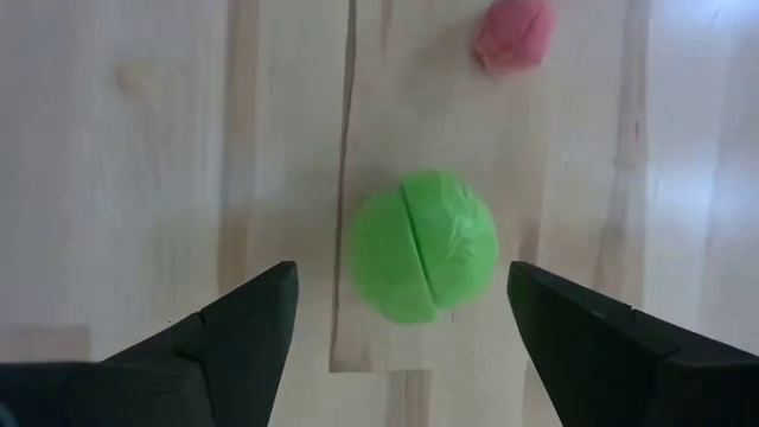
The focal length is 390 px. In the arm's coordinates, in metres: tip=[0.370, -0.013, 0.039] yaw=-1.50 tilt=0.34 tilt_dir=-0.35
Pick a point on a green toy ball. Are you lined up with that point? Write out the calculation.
Green toy ball: pixel (422, 253)
Where the gripper would land: (408, 273)
Gap right in the picture ≈ 0.003 m
Gap up in the picture ≈ 0.006 m
Picture right, in the arm's axes = (cos(yaw), sin(yaw)) = (cos(-1.50), sin(-1.50)) = (0.071, -0.997)
Picture up, in the arm's axes = (-sin(yaw), cos(yaw)) = (0.997, 0.071)
Move = gap right * picture right + gap up * picture up = 0.003 * (0.071, -0.997) + 0.006 * (0.997, 0.071) = (0.006, -0.003) m
Goal = tip + move = (0.370, -0.013) + (0.006, -0.003) = (0.376, -0.016) m
Length of the move = sqrt(0.006^2 + (-0.003)^2) = 0.007 m
Lined up (within 0.02 m)? 0.007 < 0.02, so yes
